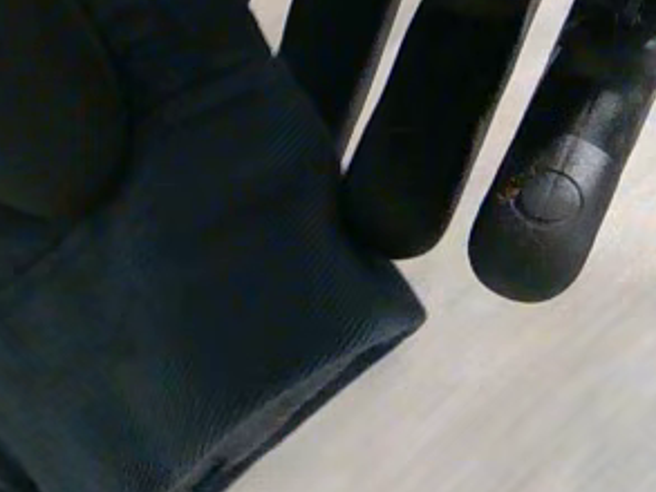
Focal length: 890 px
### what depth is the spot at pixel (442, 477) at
57.4 centimeters

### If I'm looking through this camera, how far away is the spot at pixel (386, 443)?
57.8 centimeters

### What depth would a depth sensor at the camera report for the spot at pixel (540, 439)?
58.1 centimeters

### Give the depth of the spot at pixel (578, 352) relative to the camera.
59.6 centimeters

